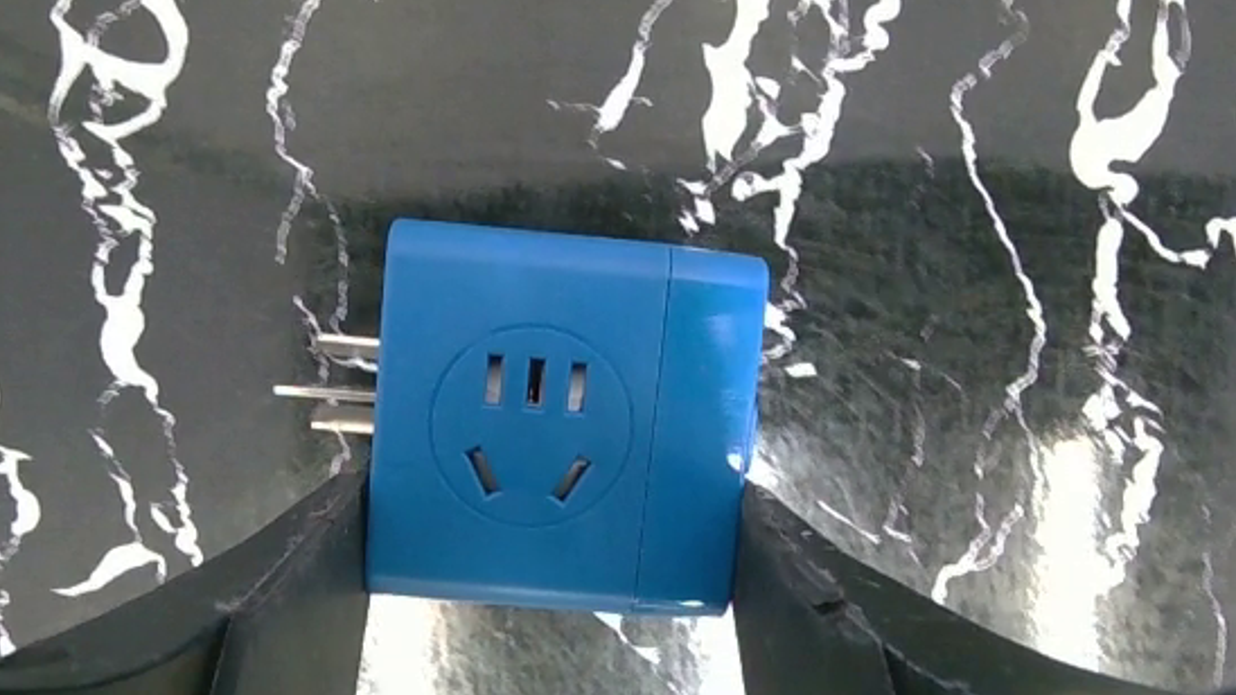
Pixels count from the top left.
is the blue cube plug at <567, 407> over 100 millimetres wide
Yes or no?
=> No
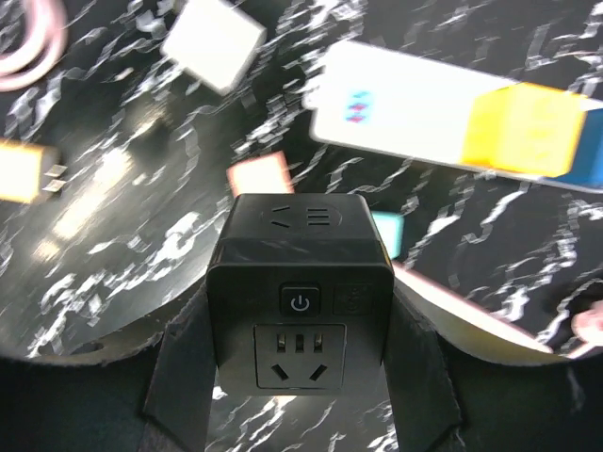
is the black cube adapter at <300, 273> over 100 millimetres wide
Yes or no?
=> No
